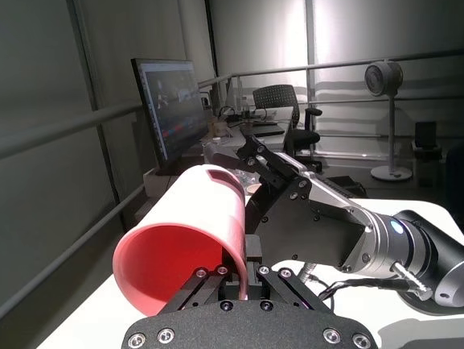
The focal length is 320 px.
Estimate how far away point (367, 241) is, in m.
0.256
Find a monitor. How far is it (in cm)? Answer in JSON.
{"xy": [166, 82], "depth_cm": 122.6}
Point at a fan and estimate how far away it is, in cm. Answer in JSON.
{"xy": [383, 75], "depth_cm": 241.6}
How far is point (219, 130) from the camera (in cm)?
191.2
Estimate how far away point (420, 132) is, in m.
2.492
